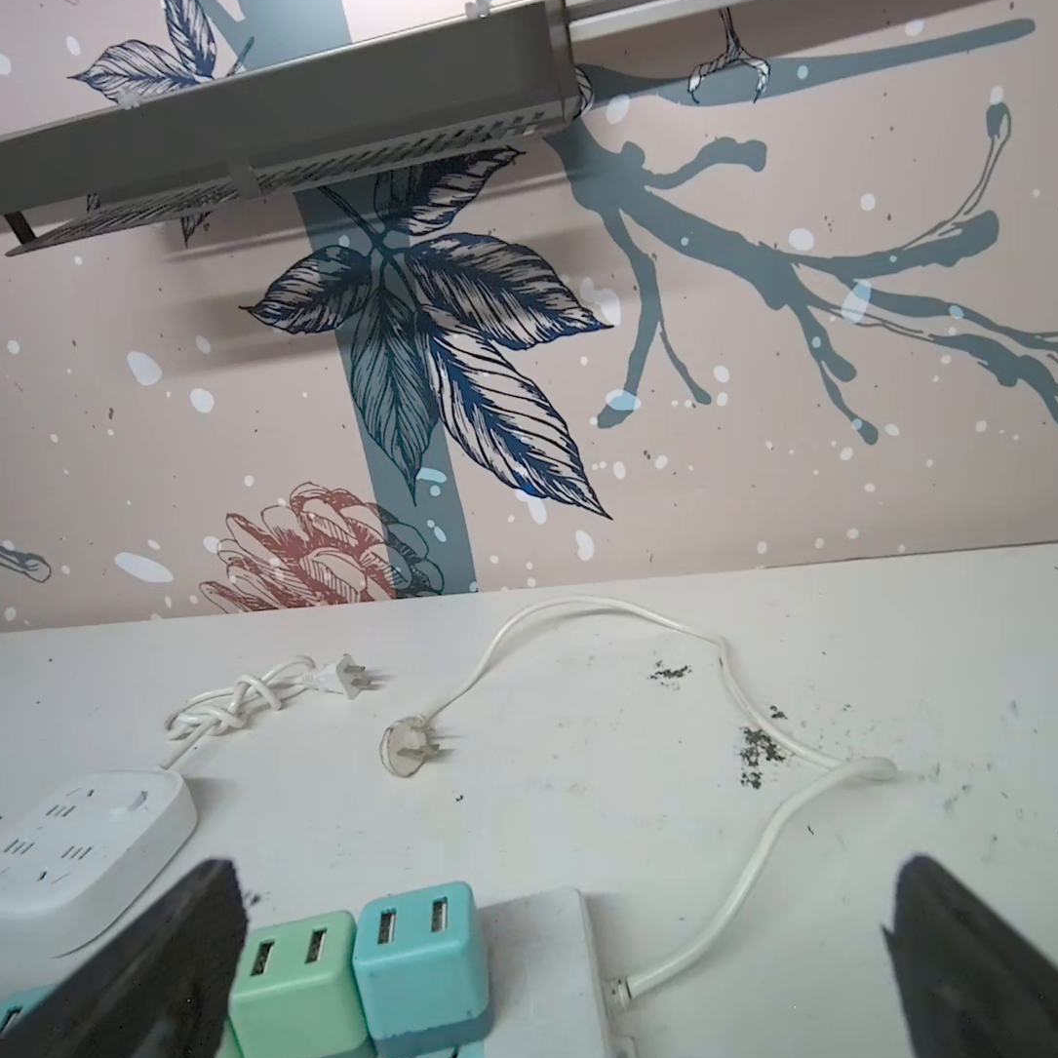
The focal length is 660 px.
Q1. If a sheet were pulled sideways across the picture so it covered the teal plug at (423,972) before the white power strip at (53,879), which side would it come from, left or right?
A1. Right

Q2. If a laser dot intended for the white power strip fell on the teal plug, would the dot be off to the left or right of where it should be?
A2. Right

